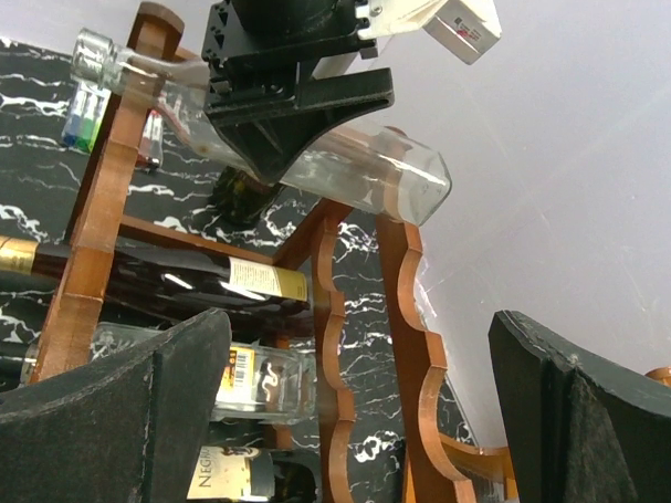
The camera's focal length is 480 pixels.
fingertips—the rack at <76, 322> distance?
around 5.2 in
